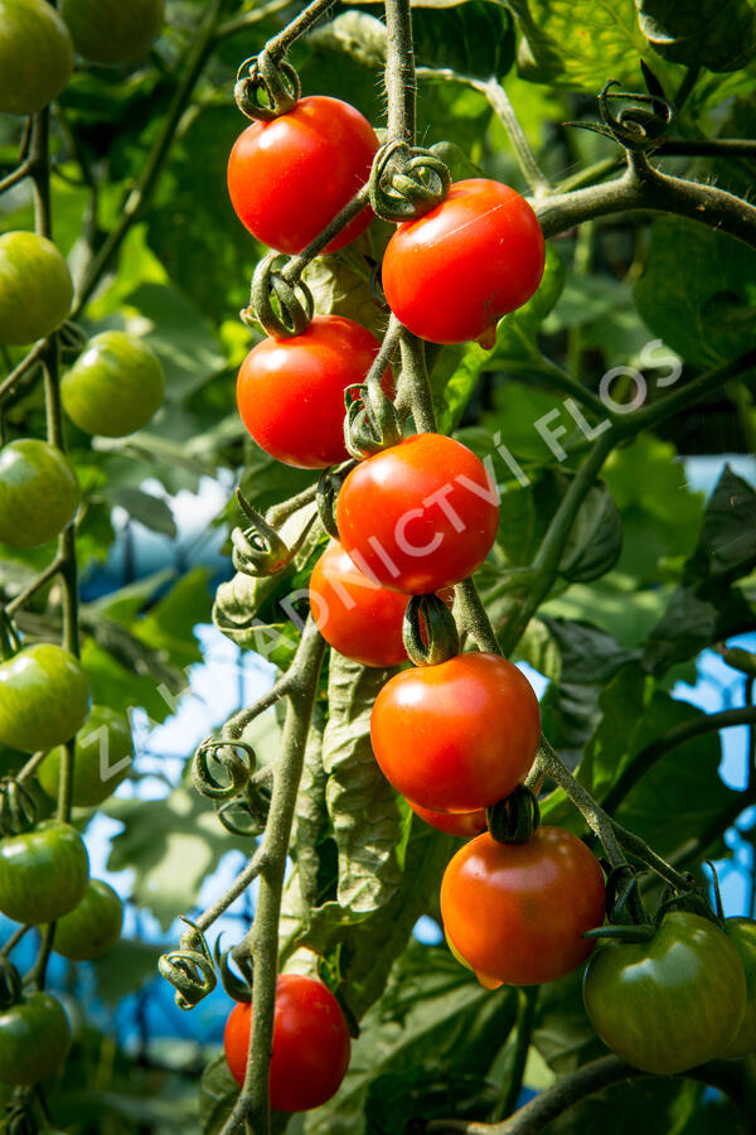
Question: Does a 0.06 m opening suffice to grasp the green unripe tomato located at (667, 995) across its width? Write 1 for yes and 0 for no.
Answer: 1

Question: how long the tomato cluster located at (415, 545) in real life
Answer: 0.184 m.

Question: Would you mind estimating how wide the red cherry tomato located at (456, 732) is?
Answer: 0.034 m.

